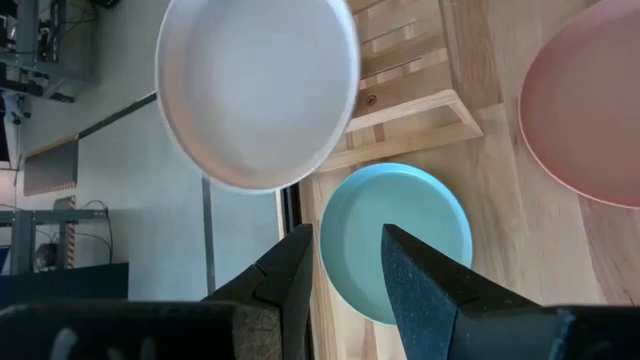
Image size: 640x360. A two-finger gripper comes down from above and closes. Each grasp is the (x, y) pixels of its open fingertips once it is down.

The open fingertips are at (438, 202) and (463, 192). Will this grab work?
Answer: Yes

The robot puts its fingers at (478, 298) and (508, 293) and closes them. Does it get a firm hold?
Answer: No

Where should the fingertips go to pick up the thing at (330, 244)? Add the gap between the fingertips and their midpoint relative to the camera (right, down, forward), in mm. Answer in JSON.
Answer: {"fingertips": [[370, 159], [375, 186]], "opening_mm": 35, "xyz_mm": [64, -13, 409]}

